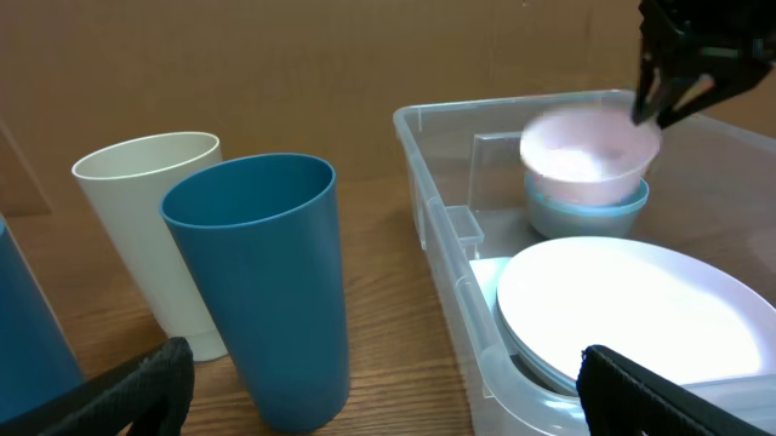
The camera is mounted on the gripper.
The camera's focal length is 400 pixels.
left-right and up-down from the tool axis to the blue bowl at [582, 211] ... Right: 7.2 inches; down: 3.3 inches
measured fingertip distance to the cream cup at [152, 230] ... 8.5 inches
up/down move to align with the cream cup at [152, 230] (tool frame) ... Down: 1.7 inches
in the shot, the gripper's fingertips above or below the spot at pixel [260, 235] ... Below
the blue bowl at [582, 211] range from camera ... 14.6 inches
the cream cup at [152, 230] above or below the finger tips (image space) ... Above
